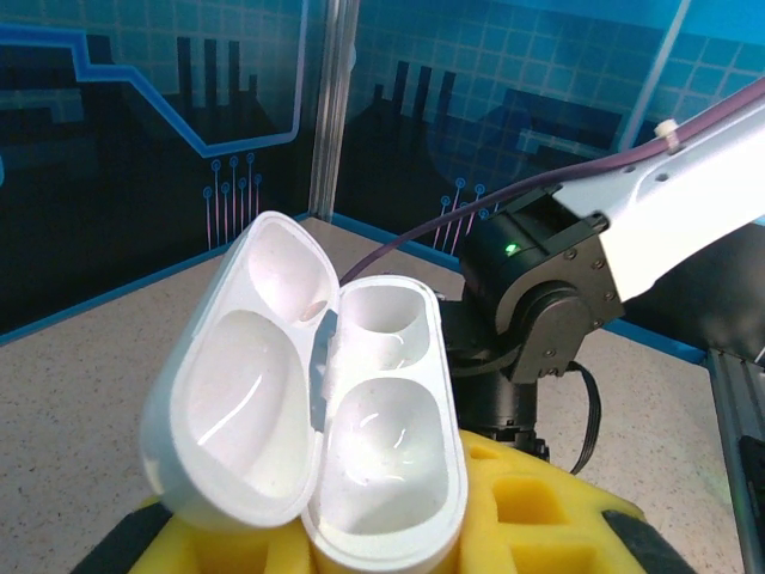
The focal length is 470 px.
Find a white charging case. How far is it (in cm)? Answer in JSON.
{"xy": [299, 401], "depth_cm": 6.4}
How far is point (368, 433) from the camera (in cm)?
6.9
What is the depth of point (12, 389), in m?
0.433
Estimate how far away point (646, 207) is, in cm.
22.0
